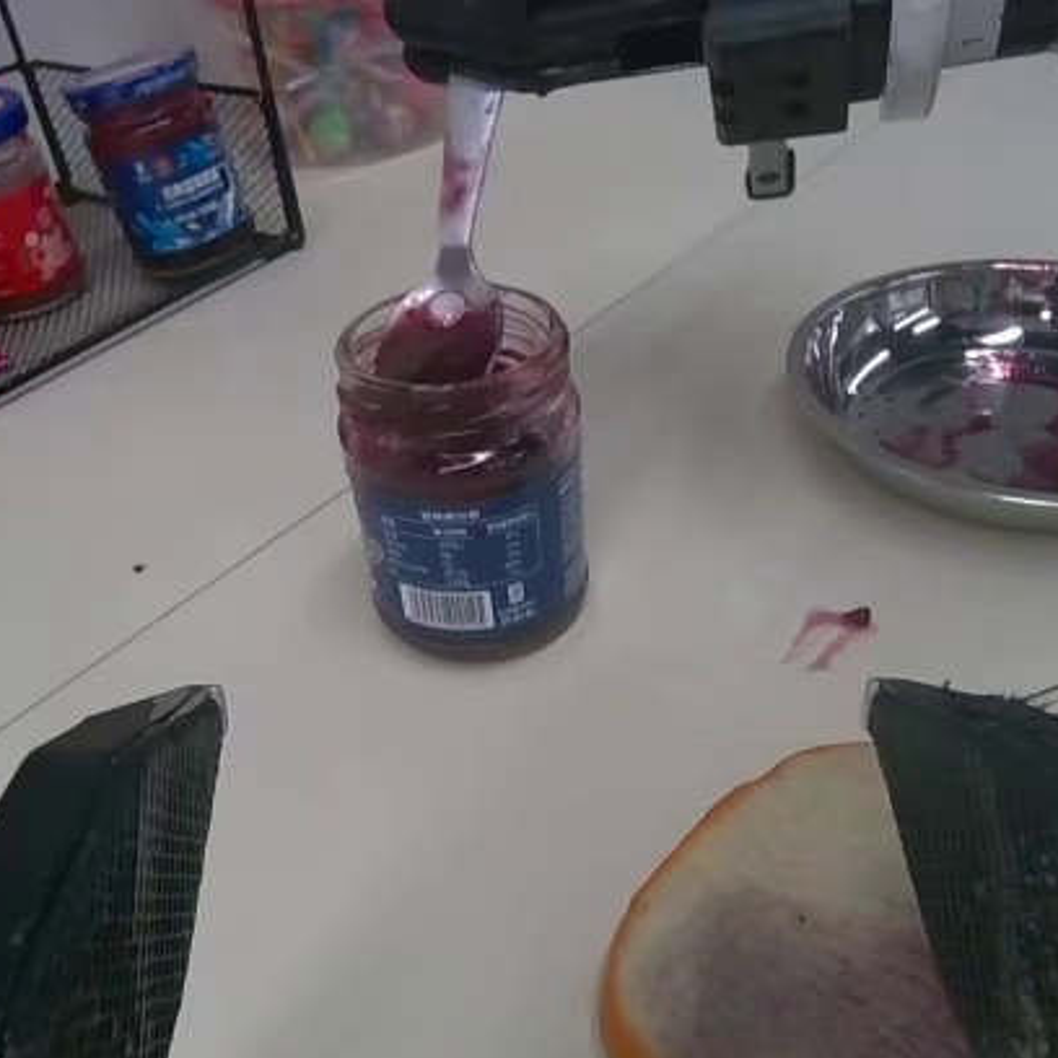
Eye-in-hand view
<question>For someone standing opposite the camera and facing it, is the jar to their left or right of the jam?</question>
<answer>left</answer>
<question>If you rotated the image a half turn, which side of the jar would the jam be on, right or left?</question>
<answer>right</answer>
<question>If the items were listed from top to bottom as they appear in the image, would the jam come after the jar?</question>
<answer>no</answer>
<question>Sweeping a ruler's edge top-to-bottom across the picture, which object does it meet first, the jar or the jam?</question>
<answer>the jam</answer>
